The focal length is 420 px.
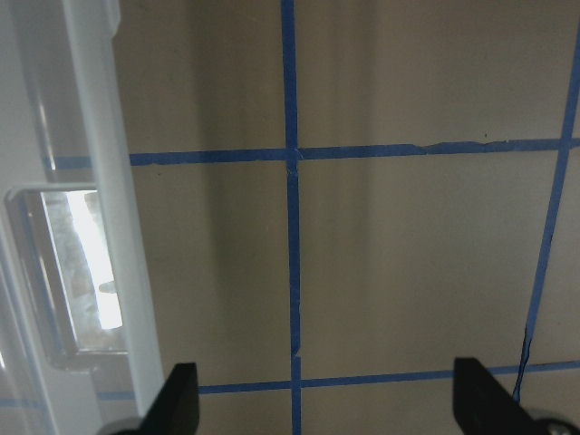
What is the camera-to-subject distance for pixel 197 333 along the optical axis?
1.334 ft

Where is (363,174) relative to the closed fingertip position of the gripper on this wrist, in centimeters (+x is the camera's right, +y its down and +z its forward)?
(5.0, -9.5, 20.1)

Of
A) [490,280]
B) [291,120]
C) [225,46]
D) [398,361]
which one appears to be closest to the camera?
[225,46]

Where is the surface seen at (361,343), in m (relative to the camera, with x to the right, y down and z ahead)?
(0.069, 0.126, 0.421)

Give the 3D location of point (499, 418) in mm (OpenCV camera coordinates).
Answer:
(56, 54, 112)

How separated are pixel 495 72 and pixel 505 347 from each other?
27.3cm

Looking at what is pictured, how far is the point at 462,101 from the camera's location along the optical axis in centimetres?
34.5

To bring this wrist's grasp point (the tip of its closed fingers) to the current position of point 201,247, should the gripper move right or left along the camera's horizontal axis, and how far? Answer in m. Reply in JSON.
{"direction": "left", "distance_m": 0.092}

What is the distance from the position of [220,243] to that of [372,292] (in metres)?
0.15

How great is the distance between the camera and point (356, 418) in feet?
1.49

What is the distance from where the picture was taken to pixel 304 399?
44.1 cm

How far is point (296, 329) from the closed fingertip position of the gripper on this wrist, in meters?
0.26

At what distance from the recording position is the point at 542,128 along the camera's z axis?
356 mm

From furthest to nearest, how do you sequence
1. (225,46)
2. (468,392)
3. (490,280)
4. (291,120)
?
(490,280)
(291,120)
(225,46)
(468,392)

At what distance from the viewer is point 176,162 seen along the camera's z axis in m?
0.35

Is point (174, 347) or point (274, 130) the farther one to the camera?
point (174, 347)

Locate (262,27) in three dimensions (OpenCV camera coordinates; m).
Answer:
(-0.022, -0.143, 0.318)

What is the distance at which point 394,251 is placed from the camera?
0.39m

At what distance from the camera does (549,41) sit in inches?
13.11

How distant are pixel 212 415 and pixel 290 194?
10.00 inches

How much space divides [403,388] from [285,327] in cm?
14.8

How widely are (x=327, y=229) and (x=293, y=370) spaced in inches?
6.12

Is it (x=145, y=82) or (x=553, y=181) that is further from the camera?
(x=553, y=181)

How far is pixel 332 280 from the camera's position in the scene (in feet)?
1.30

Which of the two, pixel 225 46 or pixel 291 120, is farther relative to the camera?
pixel 291 120

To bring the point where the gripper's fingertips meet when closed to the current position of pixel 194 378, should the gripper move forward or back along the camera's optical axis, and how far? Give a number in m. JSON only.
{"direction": "back", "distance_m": 0.022}

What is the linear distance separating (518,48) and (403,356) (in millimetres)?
300
